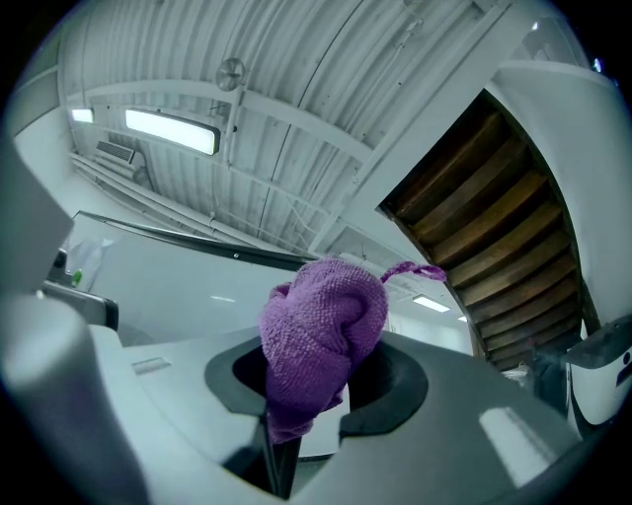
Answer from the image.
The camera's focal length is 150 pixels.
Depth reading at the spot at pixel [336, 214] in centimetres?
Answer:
approx. 112.4 cm
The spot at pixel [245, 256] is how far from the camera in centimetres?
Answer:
approx. 15.9 cm
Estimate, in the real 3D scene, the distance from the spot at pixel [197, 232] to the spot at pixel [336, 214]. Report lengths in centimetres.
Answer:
approx. 169.6 cm
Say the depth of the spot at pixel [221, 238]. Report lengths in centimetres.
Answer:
approx. 151.5 cm
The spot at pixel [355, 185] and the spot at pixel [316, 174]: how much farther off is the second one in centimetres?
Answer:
approx. 23.3 cm
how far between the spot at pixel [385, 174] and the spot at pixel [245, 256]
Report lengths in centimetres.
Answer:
approx. 104.2 cm
